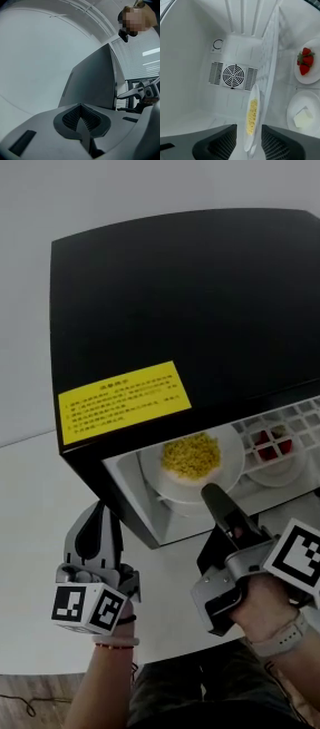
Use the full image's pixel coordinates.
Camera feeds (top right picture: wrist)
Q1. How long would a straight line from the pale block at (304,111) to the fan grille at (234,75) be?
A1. ~25.8cm

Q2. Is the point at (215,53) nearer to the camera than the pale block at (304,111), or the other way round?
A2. the pale block at (304,111)

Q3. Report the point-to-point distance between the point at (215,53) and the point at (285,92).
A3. ~34.2cm

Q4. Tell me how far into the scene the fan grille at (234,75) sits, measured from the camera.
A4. ~27.6cm

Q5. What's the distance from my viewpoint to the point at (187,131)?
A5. ~14.9cm

